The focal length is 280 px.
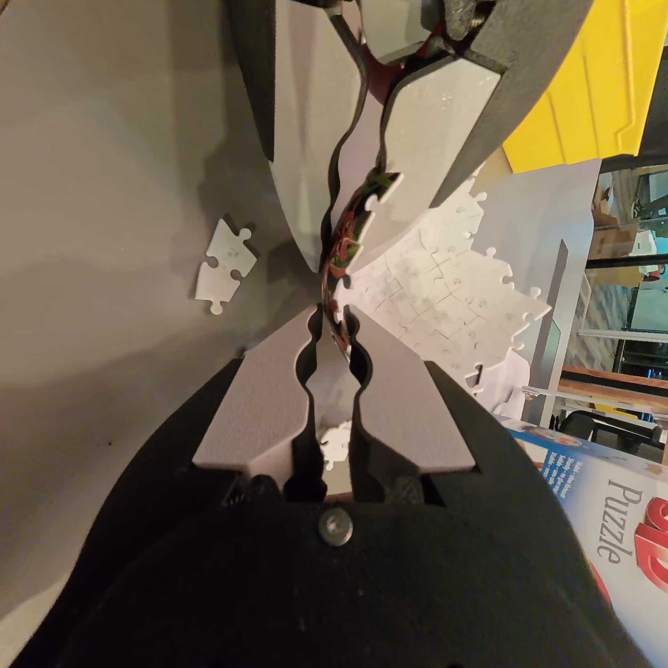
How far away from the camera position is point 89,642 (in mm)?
38

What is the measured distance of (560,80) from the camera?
234 millimetres

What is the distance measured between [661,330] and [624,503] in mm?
6730

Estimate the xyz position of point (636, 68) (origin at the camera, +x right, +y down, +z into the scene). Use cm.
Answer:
(31.1, -27.3, 28.9)

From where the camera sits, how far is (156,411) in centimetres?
13.1

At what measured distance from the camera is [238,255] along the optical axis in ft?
0.476

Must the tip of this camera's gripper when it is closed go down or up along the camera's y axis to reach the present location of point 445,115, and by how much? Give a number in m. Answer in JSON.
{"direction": "up", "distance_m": 0.053}

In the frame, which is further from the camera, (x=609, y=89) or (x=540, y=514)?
(x=609, y=89)

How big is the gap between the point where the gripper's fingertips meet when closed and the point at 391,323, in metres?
0.058

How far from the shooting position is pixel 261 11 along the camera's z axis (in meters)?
0.076

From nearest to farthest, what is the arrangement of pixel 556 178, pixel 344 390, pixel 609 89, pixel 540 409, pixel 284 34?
pixel 284 34 < pixel 344 390 < pixel 609 89 < pixel 556 178 < pixel 540 409

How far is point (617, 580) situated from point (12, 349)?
34.6cm

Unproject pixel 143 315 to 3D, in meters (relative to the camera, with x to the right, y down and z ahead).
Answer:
(-0.084, -0.008, 0.124)

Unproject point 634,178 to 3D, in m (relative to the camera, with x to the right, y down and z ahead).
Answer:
(4.801, -2.480, 4.474)

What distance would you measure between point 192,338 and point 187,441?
0.081 m

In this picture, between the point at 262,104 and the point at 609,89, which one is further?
the point at 609,89

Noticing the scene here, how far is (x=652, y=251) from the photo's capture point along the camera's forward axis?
2.882 metres

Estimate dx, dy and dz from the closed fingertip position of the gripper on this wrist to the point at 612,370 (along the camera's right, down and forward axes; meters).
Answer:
(4.768, 0.644, 4.652)

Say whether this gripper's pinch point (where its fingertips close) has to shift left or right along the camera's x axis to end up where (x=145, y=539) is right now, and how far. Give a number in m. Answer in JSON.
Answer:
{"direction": "left", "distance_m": 0.035}

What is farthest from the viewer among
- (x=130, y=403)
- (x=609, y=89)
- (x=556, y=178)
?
(x=556, y=178)

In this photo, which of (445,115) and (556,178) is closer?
(445,115)

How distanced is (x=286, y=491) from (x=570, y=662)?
0.160 meters

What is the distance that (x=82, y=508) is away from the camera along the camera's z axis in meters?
0.117

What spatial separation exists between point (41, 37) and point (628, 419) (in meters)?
4.319

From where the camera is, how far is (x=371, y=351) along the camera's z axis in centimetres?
9.9

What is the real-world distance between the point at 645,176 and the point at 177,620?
24.704 feet

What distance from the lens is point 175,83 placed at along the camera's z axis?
0.122m
